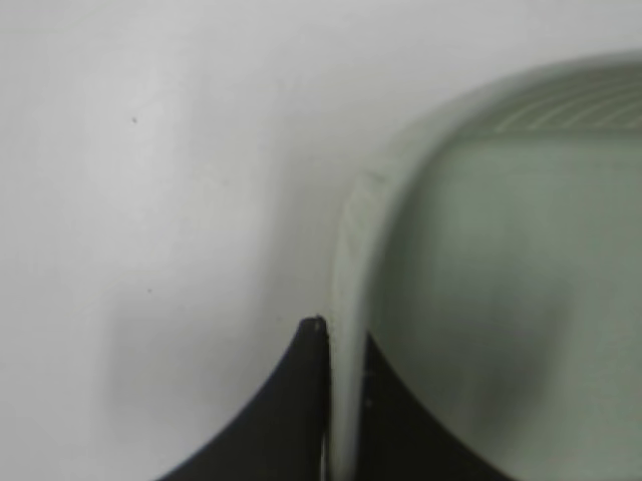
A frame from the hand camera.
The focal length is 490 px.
Depth reading at the basket wall at [349, 261]?
Estimated at 18.2 cm.
How much is the distance from the basket wall at [349, 261] to the surface at [539, 343]?
That's roughly 7.7 cm.
What distance is the surface at [370, 180] from the camera at?
Looks like 18.1 cm.
If I'm looking through this camera, how far away is the surface at [190, 441]?
It's roughly 18.6 cm from the lens.
The surface at [151, 198] is how far from the camera?
Estimated at 17.1 cm.
How far away from the viewer does the surface at [618, 225] sit?
Somewhere near 18.0 cm.
Say the depth of the surface at [539, 343].
The camera is 18.6 cm from the surface at [539, 343].
